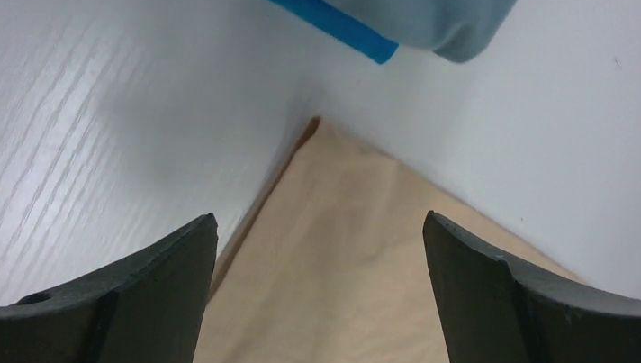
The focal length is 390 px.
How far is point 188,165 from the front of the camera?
0.17 meters

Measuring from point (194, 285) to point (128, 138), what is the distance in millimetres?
71

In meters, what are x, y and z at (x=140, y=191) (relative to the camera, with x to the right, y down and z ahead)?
(-0.074, 0.004, 0.162)

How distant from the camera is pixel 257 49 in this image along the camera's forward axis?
162 mm

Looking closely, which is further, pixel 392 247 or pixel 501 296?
pixel 392 247

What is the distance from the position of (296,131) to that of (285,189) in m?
0.03

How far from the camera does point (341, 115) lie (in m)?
0.18

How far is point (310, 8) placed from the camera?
0.15 metres

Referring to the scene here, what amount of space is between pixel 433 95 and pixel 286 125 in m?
0.08

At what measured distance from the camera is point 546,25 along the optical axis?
0.21 meters

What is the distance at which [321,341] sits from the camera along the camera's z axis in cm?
21.6

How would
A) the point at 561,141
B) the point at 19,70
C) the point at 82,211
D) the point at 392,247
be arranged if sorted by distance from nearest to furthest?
the point at 19,70 → the point at 82,211 → the point at 392,247 → the point at 561,141

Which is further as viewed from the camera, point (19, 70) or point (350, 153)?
point (350, 153)

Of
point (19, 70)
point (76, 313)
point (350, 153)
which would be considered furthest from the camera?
point (350, 153)

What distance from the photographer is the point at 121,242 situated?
0.543ft

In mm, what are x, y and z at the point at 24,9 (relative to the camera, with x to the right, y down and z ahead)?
(-101, -59, 132)

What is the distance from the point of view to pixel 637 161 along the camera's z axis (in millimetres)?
272

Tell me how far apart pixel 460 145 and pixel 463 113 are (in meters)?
0.02

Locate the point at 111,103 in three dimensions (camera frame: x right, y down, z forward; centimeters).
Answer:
(-8.0, -3.0, 14.9)

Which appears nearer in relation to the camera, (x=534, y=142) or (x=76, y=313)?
(x=76, y=313)

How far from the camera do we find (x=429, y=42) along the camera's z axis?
15.7 centimetres

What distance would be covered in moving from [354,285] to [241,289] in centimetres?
6.1

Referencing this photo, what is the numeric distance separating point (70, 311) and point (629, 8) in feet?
1.00
